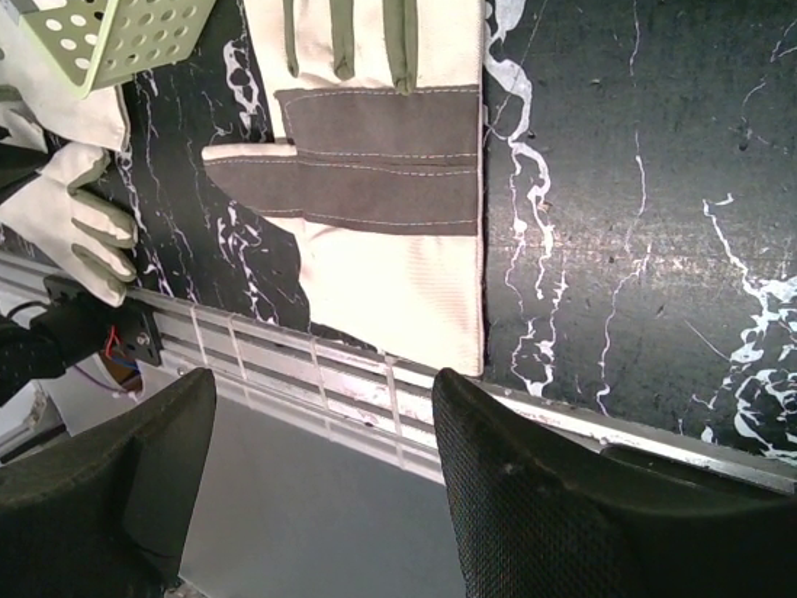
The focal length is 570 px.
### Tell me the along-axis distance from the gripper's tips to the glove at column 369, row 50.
0.195 m

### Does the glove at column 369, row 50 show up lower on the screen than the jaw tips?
No

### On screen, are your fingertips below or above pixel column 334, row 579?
Above

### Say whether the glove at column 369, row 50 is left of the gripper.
No

